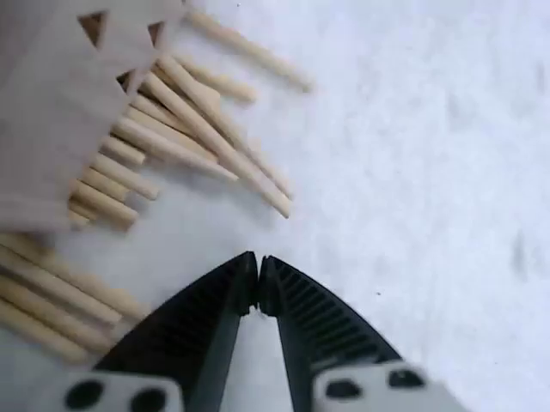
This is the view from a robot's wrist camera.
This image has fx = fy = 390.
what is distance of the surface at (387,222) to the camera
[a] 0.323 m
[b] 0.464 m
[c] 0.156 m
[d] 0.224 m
[c]
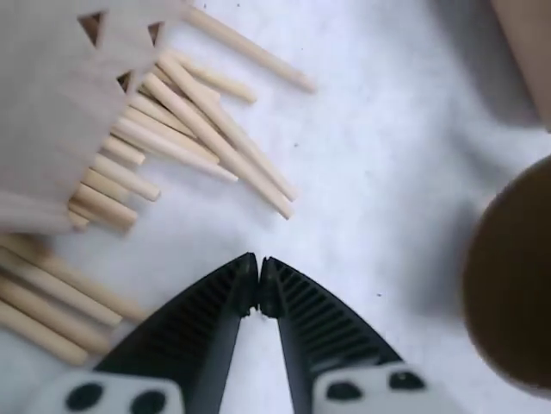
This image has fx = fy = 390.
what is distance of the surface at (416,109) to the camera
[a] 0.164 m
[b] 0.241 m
[a]
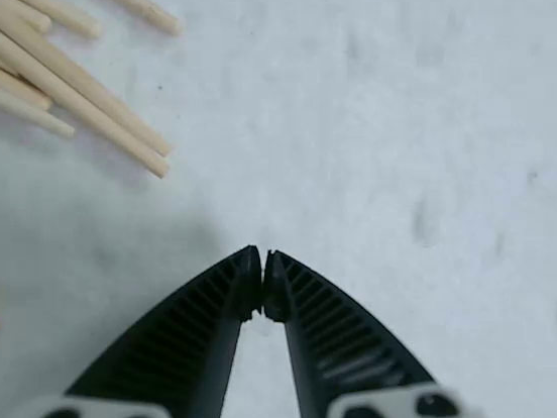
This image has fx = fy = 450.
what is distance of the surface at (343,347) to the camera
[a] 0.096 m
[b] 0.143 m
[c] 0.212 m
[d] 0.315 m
[a]
